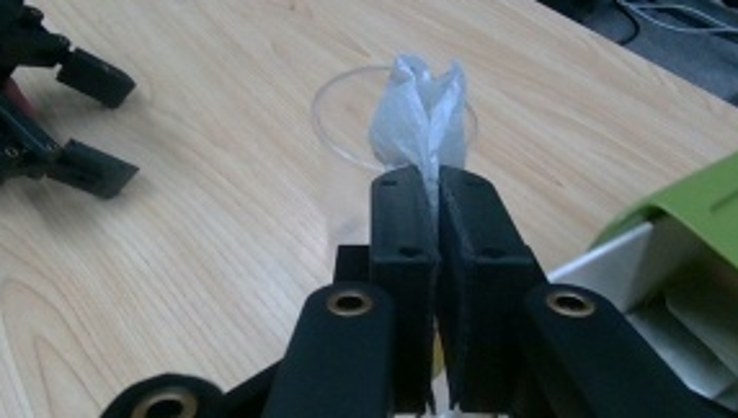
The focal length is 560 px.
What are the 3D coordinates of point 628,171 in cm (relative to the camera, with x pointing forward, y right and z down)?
(37.0, 17.2, -2.5)

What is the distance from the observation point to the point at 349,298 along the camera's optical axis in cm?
7.4

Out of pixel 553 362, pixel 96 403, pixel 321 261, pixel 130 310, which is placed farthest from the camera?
pixel 321 261

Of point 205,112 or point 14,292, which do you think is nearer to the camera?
point 14,292

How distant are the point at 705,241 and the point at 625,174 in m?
0.23

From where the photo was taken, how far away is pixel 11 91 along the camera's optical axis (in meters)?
0.33

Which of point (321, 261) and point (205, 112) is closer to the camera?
point (321, 261)

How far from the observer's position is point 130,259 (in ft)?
0.94

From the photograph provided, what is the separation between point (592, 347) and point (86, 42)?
0.44 metres

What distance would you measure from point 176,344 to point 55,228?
3.96 inches

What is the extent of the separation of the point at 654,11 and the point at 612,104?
5.645ft

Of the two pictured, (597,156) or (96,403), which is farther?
(597,156)

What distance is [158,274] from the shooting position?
0.28 metres

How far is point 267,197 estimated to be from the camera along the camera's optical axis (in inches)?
12.79

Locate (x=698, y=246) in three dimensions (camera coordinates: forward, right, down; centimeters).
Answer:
(22.3, 13.1, 1.5)

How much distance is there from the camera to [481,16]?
19.41 inches

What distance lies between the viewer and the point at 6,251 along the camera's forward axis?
283 mm

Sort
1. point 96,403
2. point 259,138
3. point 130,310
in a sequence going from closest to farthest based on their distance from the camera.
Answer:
point 96,403, point 130,310, point 259,138

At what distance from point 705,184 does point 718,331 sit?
71mm

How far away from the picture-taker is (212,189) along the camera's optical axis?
12.80 inches

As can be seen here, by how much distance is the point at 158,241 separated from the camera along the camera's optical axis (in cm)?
29.6

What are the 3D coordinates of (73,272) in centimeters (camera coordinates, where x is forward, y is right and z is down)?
(27.9, -14.7, 3.1)

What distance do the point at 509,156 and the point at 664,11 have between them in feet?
6.04
